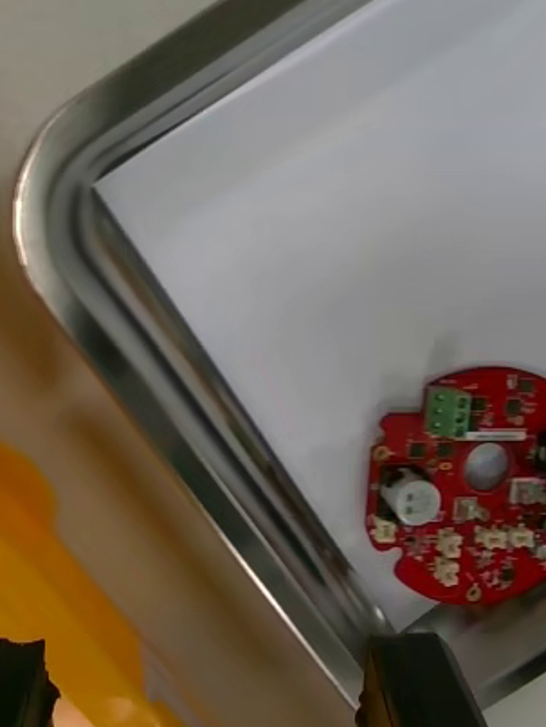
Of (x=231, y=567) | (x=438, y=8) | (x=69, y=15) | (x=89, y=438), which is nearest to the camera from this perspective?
(x=69, y=15)

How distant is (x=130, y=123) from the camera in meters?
0.187

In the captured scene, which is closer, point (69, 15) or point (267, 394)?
point (69, 15)

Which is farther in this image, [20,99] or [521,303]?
[521,303]

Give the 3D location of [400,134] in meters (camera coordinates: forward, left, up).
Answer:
(0.228, -0.041, 0.074)

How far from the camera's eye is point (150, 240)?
220 mm

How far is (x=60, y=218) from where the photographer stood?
0.190m

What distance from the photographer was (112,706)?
0.196 metres

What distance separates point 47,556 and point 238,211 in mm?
131

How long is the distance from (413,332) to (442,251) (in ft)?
0.097

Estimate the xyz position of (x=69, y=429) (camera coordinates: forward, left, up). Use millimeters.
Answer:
(238, 69, -22)

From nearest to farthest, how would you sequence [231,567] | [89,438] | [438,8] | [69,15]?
[69,15], [438,8], [89,438], [231,567]

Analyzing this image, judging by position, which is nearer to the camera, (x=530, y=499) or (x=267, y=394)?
(x=267, y=394)

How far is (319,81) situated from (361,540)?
16.6 centimetres

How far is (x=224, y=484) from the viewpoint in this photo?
223 mm

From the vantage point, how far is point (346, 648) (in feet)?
0.840

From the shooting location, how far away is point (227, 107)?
213 millimetres

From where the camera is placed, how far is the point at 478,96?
0.753 ft

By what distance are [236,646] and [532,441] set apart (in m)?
0.137

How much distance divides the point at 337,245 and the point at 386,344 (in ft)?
0.131

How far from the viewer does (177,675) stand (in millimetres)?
279

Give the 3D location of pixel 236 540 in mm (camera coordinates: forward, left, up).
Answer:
(229, 12, -57)

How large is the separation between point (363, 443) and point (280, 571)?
0.055 metres
